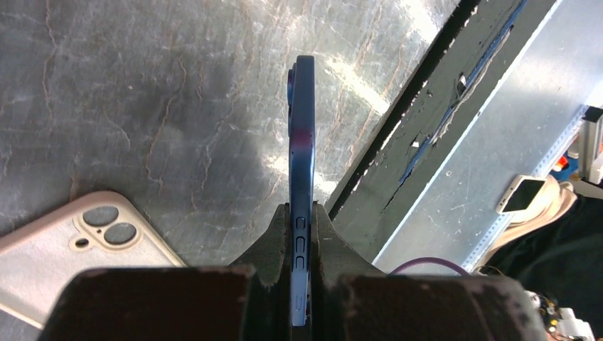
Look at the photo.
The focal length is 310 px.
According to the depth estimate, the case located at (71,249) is 166 mm from the camera.
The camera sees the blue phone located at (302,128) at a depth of 93 mm.
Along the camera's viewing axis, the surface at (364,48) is 220 mm out.
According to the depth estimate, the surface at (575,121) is 596 mm from the camera.
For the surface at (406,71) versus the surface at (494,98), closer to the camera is the surface at (406,71).
